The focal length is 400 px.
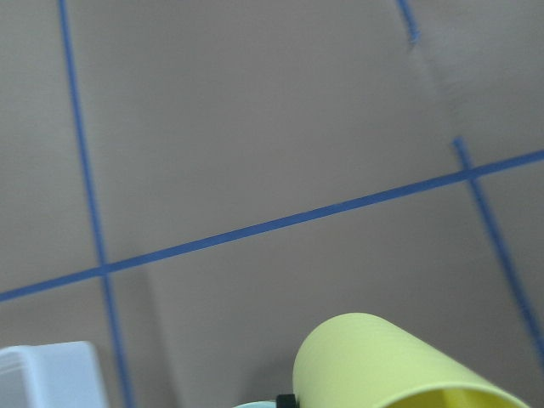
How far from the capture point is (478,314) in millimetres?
368

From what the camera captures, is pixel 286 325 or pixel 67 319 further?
pixel 67 319

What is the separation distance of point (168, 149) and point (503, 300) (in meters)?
0.369

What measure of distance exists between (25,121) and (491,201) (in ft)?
1.704

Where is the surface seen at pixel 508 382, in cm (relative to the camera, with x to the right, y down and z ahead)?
(21.2, 15.9, 35.3)

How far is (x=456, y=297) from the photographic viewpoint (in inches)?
14.67

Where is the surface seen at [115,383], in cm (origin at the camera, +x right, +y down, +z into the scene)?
(-15.6, 17.7, 39.3)

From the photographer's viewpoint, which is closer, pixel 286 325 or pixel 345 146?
pixel 286 325

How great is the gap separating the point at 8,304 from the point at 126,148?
209 millimetres

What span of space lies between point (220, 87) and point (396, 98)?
192mm

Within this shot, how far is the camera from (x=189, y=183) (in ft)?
1.396

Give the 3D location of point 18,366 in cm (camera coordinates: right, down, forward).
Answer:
(-26.0, 16.4, 40.1)

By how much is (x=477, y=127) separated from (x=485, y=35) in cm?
10.7

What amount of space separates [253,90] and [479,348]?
343mm

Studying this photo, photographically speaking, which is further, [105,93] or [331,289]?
[105,93]

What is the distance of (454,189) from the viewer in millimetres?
393

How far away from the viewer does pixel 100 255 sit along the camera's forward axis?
42.0 cm

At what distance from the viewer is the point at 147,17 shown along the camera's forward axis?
18.64 inches

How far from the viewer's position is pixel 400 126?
1.353 ft

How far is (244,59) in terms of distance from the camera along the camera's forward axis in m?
0.448

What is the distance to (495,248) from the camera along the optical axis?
37.8cm
